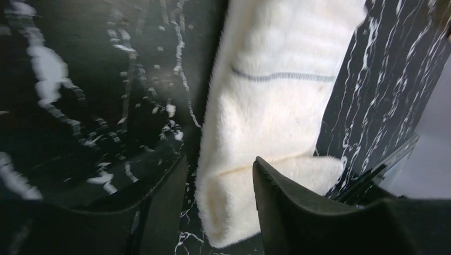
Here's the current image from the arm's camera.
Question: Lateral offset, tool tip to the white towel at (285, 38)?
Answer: 48 mm right

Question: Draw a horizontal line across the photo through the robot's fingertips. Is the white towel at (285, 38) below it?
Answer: no

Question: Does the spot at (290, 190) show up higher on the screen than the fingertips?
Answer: no

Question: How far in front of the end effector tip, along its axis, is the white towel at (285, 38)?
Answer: 75 mm

